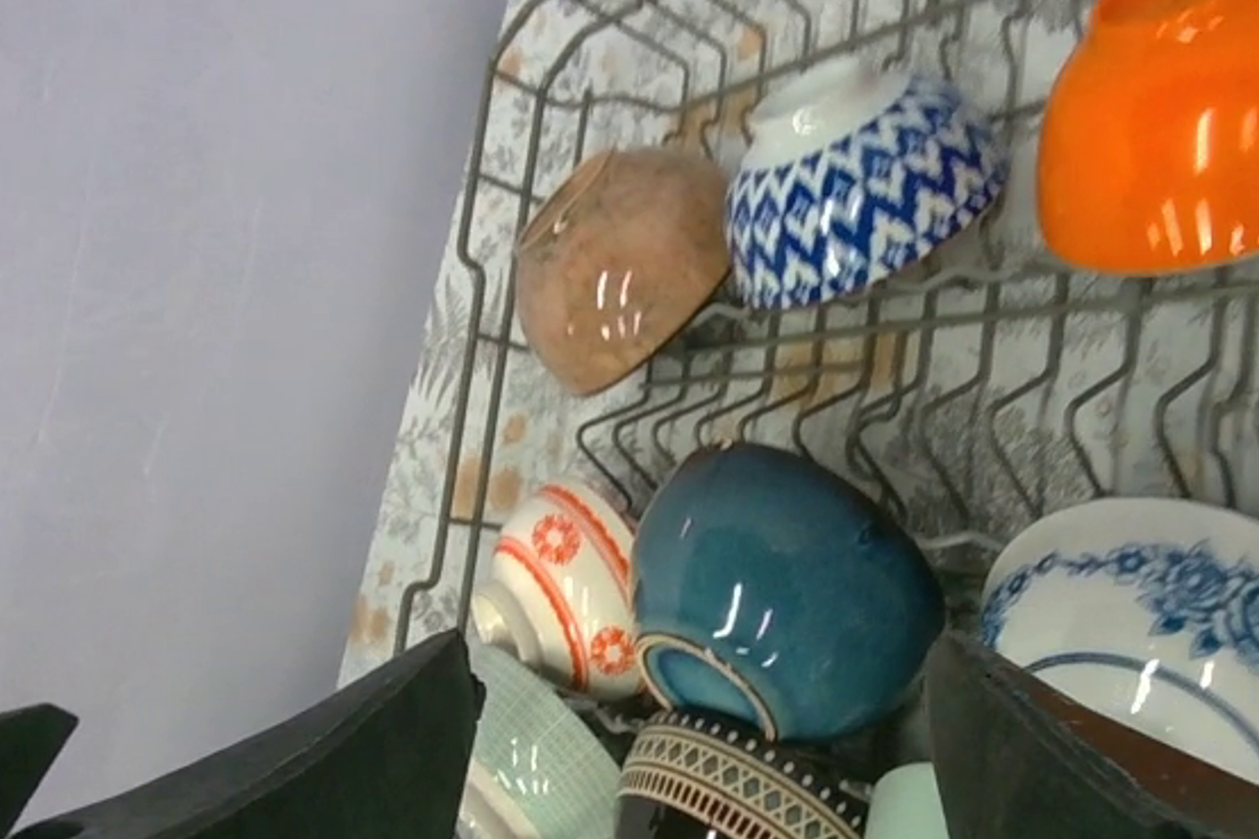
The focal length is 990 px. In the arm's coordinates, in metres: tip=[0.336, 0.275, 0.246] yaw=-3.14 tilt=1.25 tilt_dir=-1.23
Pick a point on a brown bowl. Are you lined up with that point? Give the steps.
Brown bowl: pixel (623, 244)
Spot straight below the gripper: (1229, 713)
Error right in the image ≈ -0.183 m
Error up in the image ≈ 0.198 m
Image right, in the arm's axes = (cos(yaw), sin(yaw)) = (cos(-3.14), sin(-3.14)) = (-1.000, -0.002)
Image up, in the arm's axes = (-sin(yaw), cos(yaw)) = (0.002, -1.000)
Move = error right × image right + error up × image up = -0.183 × (-1.000, -0.002) + 0.198 × (0.002, -1.000) = (0.183, -0.198) m
Goal = tip + move = (0.336, 0.275) + (0.183, -0.198) = (0.519, 0.077) m
Distance to move = √(0.183² + (-0.198)²) = 0.270 m
Lined up (within 0.02 m)? 0.270 ≥ 0.02, so no
